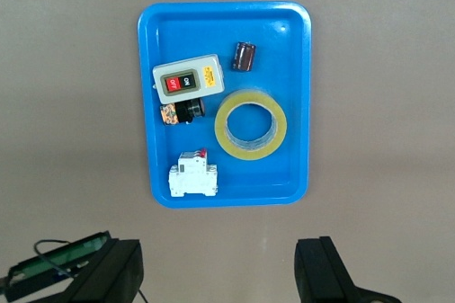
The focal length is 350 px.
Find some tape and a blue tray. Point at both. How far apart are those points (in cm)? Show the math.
Tape: pixel (257, 148), depth ≈ 55.8 cm
Blue tray: pixel (177, 31), depth ≈ 55.2 cm
Offset across the image ≈ 22.5 cm
Depth offset = 55.8 − 55.2 = 0.6 cm
Total distance = √(offset across the image² + depth offset²) = √(22.5² + 0.6²) = 22.5 cm
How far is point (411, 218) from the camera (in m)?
0.651
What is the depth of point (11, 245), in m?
0.627
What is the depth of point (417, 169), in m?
0.628
